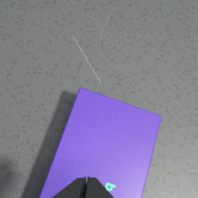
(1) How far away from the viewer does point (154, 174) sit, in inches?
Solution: roughly 9.8 in
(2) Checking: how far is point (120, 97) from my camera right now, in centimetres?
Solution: roughly 26.7 cm
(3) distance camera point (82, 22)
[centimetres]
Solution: roughly 28.6 cm
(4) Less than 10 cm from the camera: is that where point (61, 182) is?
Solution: nope
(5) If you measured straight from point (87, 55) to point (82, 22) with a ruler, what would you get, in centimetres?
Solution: roughly 3.7 cm
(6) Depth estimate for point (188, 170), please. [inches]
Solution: roughly 10.0 in
